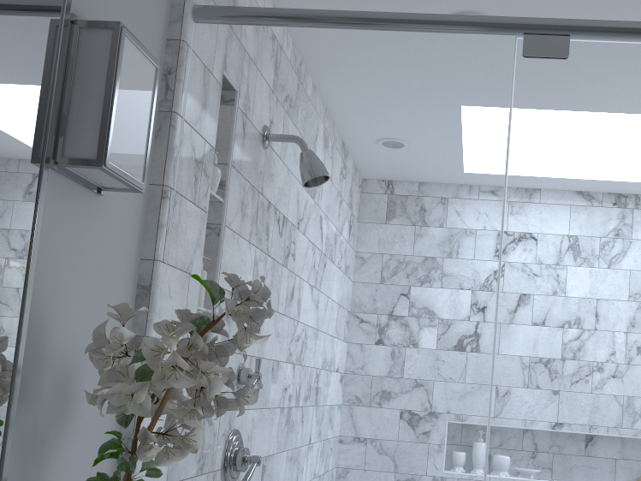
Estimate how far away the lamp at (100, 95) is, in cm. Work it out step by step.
Opposite edges: (121, 22), (97, 190)
Physical size: about 29.8 cm
Size in pixels = sqrt((121 - 97)^2 + (190 - 22)^2) = 170 px
Focal length: about 760 px
Distance = focal length * physical size / size in pixels = 760 * 29.8 / 170 = 133.2 cm
